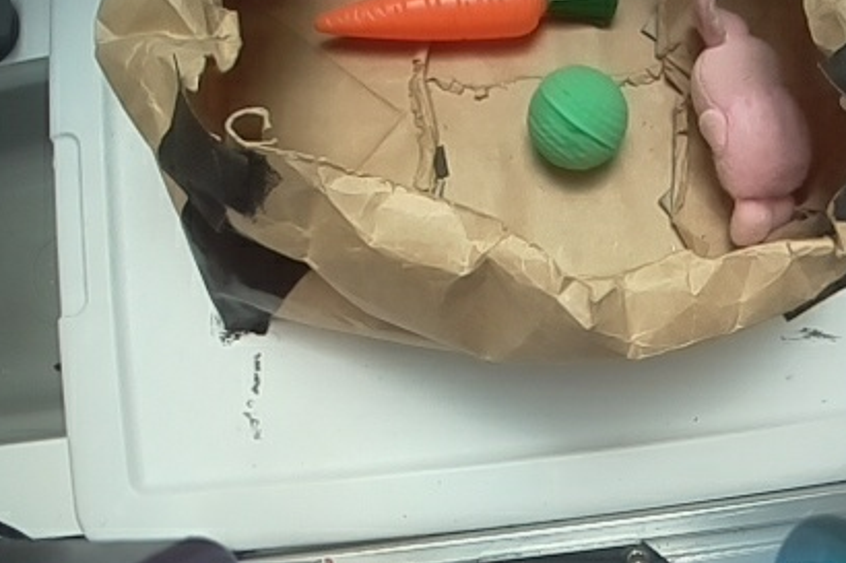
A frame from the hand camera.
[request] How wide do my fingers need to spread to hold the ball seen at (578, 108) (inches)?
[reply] The breadth of the ball seen at (578, 108) is about 1.6 in.
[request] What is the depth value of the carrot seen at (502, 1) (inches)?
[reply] Along the camera's viewing axis, the carrot seen at (502, 1) is 11.2 in out.
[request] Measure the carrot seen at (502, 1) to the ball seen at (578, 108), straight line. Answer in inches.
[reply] The distance of the carrot seen at (502, 1) from the ball seen at (578, 108) is about 2.3 in.
